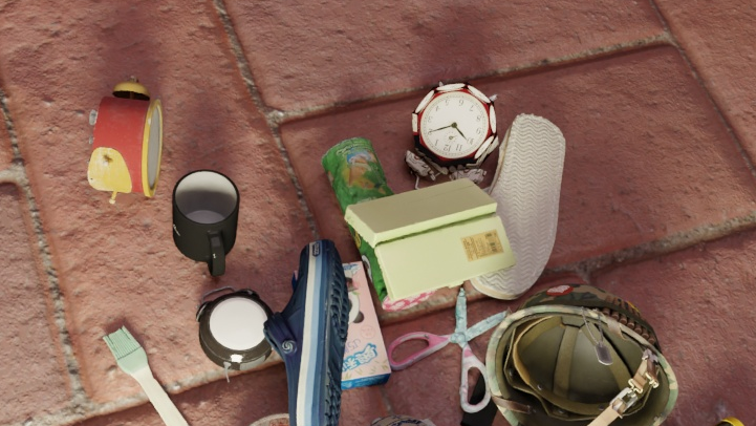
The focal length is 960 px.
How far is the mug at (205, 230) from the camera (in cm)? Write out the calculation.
Edge pixels: (220, 172), (212, 276)
Actual size across the view ~ 12.4 cm
Size in pixels = sqrt((220 - 212)**2 + (276 - 172)**2) = 104 px
Depth = focal length * actual size / size in pixels = 960 * 12.4 / 104 = 114.5 cm
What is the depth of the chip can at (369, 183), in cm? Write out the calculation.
Edge pixels: (342, 140), (410, 307)
Actual size across the view ~ 22.4 cm
Size in pixels = sqrt((410 - 342)**2 + (307 - 140)**2) = 180 px
Depth = focal length * actual size / size in pixels = 960 * 22.4 / 180 = 119.5 cm
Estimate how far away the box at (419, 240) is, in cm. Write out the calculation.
Edge pixels: (361, 239), (497, 205)
Actual size across the view ~ 16.6 cm
Size in pixels = sqrt((497 - 361)**2 + (239 - 205)**2) = 140 px
Depth = focal length * actual size / size in pixels = 960 * 16.6 / 140 = 113.8 cm
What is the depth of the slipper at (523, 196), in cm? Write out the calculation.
Edge pixels: (537, 115), (504, 299)
Actual size across the view ~ 24.3 cm
Size in pixels = sqrt((537 - 504)**2 + (299 - 115)**2) = 187 px
Depth = focal length * actual size / size in pixels = 960 * 24.3 / 187 = 124.7 cm
